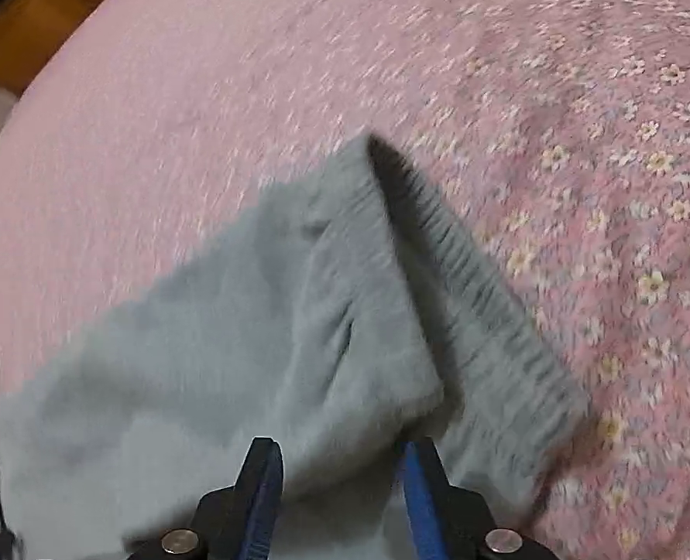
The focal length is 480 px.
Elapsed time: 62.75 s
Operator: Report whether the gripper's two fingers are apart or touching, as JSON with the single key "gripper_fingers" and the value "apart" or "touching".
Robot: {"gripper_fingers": "apart"}
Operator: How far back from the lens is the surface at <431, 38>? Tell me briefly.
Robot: In this image, the depth of the surface at <431, 38> is roughly 23.9 cm.
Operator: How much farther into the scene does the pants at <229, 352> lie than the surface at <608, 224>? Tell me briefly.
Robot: The extra depth of the pants at <229, 352> over the surface at <608, 224> is 5.6 cm.
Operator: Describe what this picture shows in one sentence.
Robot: A gripper with two dark, blue-sided fingers is positioned over a crumpled grey garment with a ribbed edge, lying on a pink floral cloth.
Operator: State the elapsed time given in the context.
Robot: 62.75 s
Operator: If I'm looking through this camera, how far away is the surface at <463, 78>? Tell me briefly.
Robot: The range from the camera to the surface at <463, 78> is 21.3 cm.
